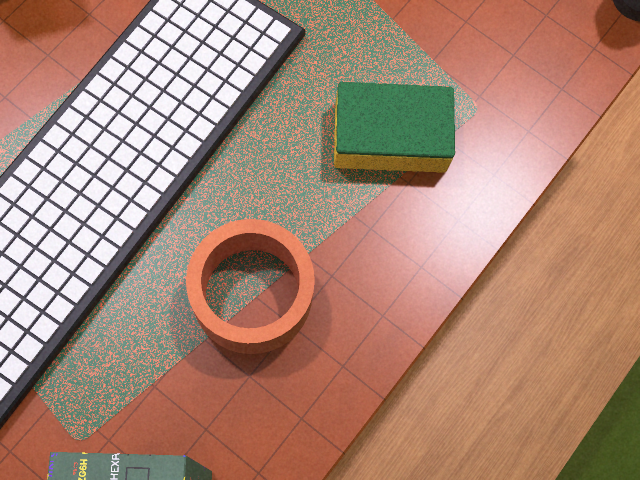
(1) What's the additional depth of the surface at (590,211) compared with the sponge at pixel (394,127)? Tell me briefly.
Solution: The surface at (590,211) is 0.747 m farther back.
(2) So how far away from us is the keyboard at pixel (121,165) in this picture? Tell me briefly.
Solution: Roughly 0.745 m.
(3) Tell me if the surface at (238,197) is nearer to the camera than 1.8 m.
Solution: Yes.
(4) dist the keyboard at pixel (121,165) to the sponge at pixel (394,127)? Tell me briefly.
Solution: Straight line: 0.230 m.
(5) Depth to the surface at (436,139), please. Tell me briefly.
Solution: It's about 0.738 m away.
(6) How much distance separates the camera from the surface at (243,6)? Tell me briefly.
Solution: Close to 0.791 m.
